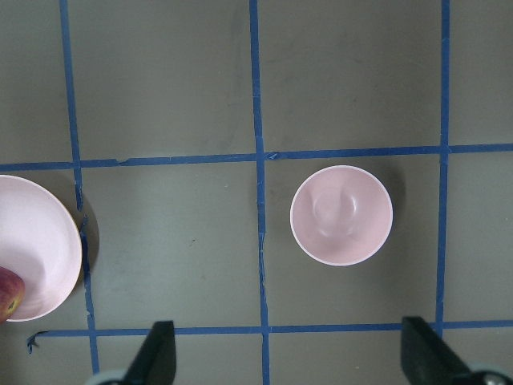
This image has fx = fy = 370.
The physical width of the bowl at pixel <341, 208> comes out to 11.8 cm.
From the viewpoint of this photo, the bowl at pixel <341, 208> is 48.3 cm away.
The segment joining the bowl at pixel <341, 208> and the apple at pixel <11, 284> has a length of 43.2 cm.
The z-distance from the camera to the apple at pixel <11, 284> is 47.2 cm.
